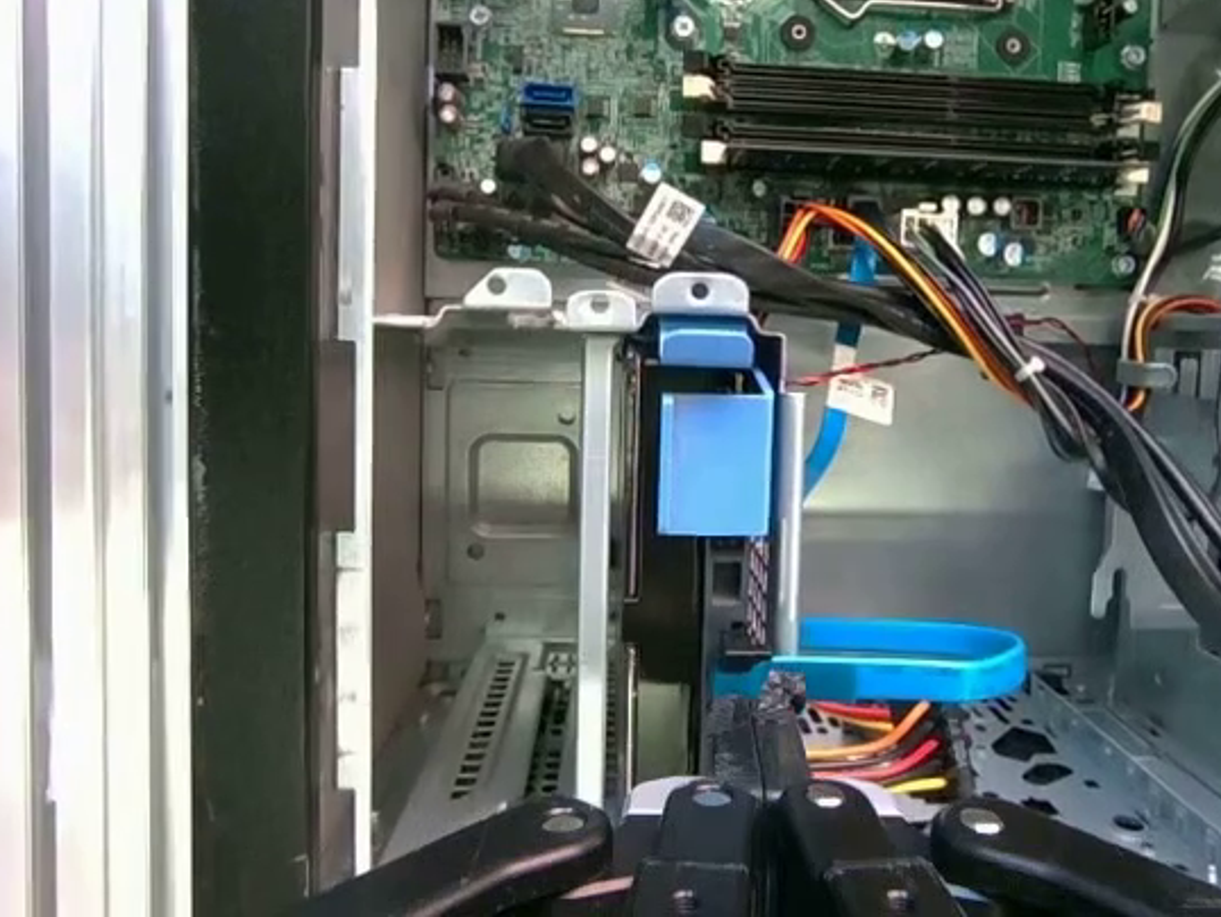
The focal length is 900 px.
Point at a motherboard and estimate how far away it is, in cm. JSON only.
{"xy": [890, 21], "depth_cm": 30.2}
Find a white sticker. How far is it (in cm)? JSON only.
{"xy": [668, 223], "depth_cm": 22.9}
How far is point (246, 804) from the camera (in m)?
0.144
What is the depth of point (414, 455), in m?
0.296
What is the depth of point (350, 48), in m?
0.145
